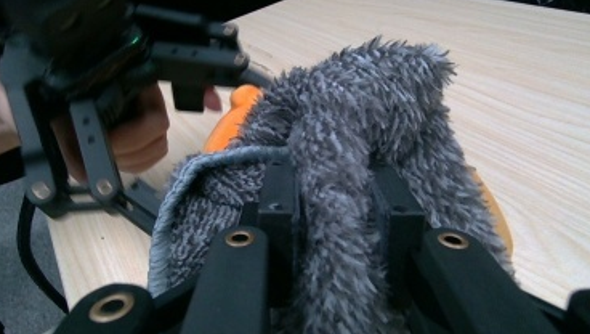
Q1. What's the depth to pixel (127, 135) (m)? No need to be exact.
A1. Depth: 0.19m.

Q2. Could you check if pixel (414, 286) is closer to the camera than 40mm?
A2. no

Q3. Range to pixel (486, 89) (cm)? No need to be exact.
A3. I'd estimate 33cm.

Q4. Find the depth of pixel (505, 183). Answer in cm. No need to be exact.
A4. Pixel (505, 183) sits about 24cm away.

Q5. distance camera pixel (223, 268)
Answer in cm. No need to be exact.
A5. Depth: 6cm.

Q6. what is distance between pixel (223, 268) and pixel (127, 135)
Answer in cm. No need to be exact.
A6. Somewhere around 16cm.

